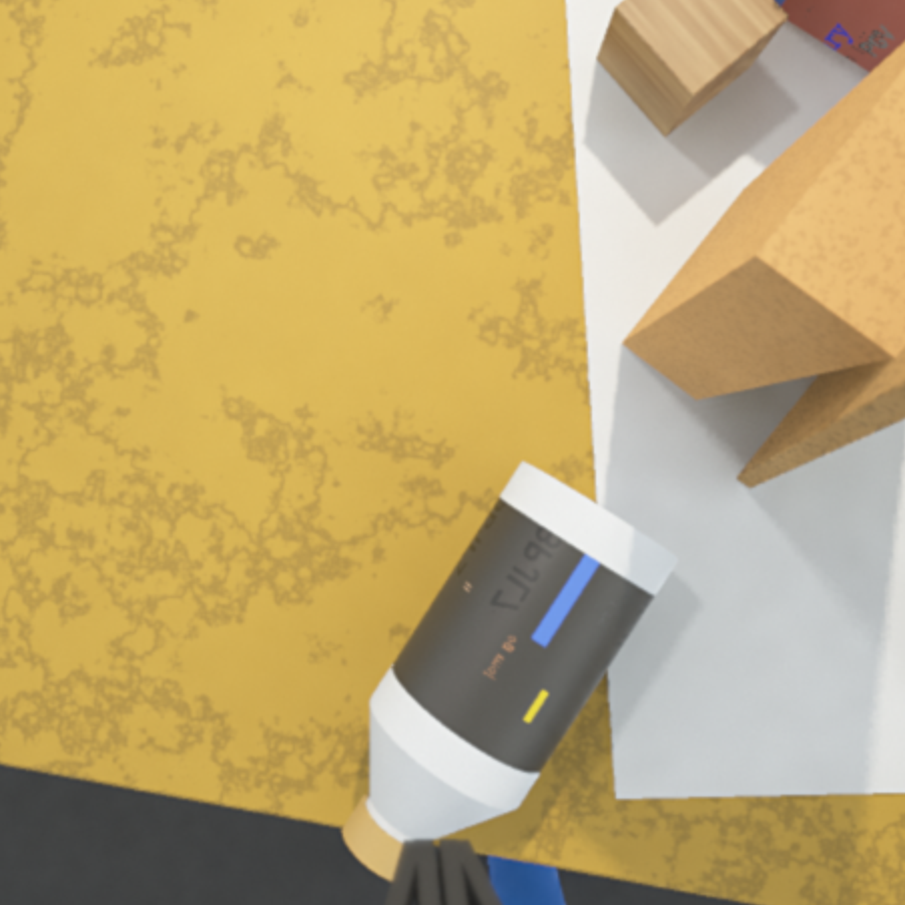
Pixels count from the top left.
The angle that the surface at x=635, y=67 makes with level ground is 90°.
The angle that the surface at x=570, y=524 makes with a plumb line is 72°.
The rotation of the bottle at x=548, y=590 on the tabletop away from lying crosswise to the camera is 58°.
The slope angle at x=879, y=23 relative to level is 90°.
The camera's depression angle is 90°.
